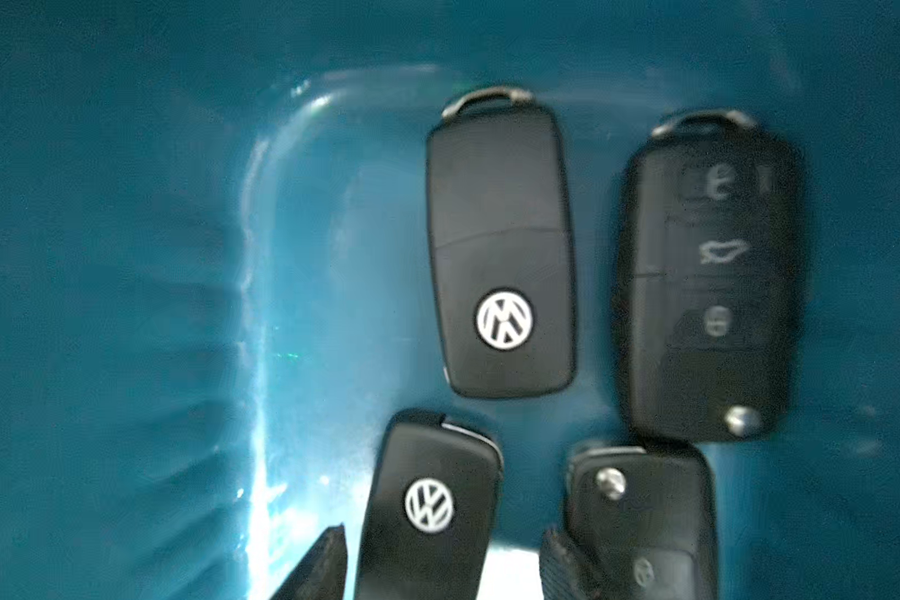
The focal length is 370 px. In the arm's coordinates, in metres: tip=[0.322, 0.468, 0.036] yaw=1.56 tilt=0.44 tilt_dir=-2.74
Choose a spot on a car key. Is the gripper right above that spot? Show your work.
Car key: at (427, 549)
Going straight down, the gripper lands at: (458, 544)
Error right in the picture ≈ -0.006 m
Error up in the picture ≈ 0.002 m
Picture right, in the arm's axes = (cos(yaw), sin(yaw)) = (cos(1.56), sin(1.56)) = (0.011, 1.000)
Picture up, in the arm's axes = (-sin(yaw), cos(yaw)) = (-1.000, 0.011)
Move = error right × picture right + error up × picture up = -0.006 × (0.011, 1.000) + 0.002 × (-1.000, 0.011) = (-0.002, -0.006) m
Target = tip + move = (0.322, 0.468) + (-0.002, -0.006) = (0.320, 0.462) m
Length of the move = √((-0.002)² + (-0.006)²) = 0.006 m
Lined up (within 0.02 m)? 0.006 < 0.02, so yes
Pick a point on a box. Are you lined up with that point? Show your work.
Box: at (113, 286)
Going straight down, the gripper lands at: (458, 544)
Error right in the picture ≈ -0.067 m
Error up in the picture ≈ 0.060 m
Picture right, in the arm's axes = (cos(yaw), sin(yaw)) = (cos(1.56), sin(1.56)) = (0.011, 1.000)
Picture up, in the arm's axes = (-sin(yaw), cos(yaw)) = (-1.000, 0.011)
Move = error right × picture right + error up × picture up = -0.067 × (0.011, 1.000) + 0.060 × (-1.000, 0.011) = (-0.061, -0.066) m
Target = tip + move = (0.322, 0.468) + (-0.061, -0.066) = (0.261, 0.402) m
Length of the move = √((-0.061)² + (-0.066)²) = 0.090 m
Lined up (within 0.02 m)? 0.090 ≥ 0.02, so no
